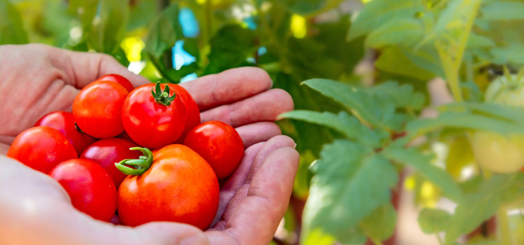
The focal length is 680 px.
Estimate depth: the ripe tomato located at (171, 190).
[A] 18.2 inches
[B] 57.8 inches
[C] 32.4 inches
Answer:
[A] 18.2 inches
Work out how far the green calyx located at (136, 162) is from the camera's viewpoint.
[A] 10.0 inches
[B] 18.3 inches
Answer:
[B] 18.3 inches
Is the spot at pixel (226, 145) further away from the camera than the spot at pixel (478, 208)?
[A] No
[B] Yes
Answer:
[B] Yes
